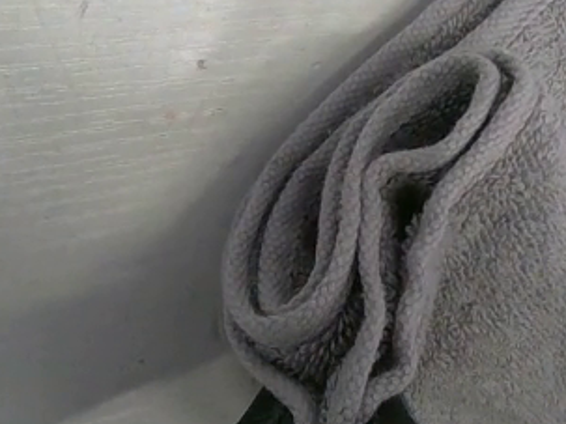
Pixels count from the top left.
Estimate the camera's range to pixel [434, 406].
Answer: Approximately 163 mm.
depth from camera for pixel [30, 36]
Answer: The depth is 113 mm.
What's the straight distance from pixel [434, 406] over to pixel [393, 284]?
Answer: They're about 50 mm apart.
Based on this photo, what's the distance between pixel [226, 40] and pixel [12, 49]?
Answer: It's about 35 mm.
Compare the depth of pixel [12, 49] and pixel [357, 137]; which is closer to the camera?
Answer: Pixel [12, 49] is nearer the lens.
